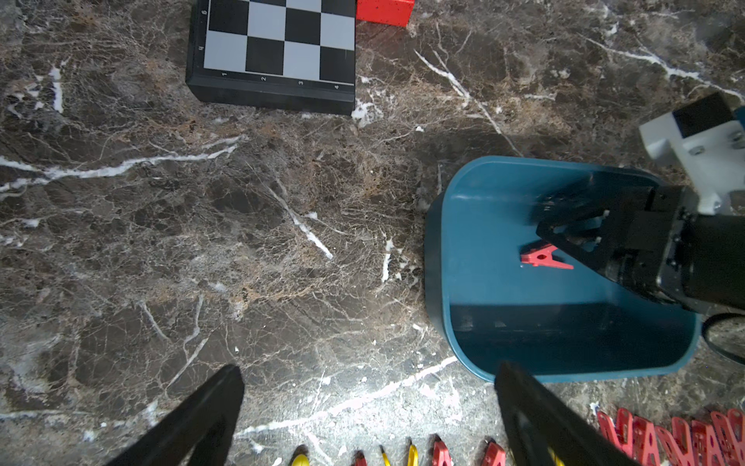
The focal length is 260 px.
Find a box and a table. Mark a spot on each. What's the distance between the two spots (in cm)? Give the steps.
Box: pixel (484, 193), depth ≈ 27.4 cm
Table: pixel (282, 242), depth ≈ 24.1 cm
Offset in the image plane ≈ 20.6 cm
Depth offset = 27.4 − 24.1 = 3.3 cm
Straight-line distance = √(offset in the image plane² + depth offset²) = √(20.6² + 3.3²) = 20.9 cm
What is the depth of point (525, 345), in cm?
25.6
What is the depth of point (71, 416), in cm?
19.8
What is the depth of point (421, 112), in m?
0.282
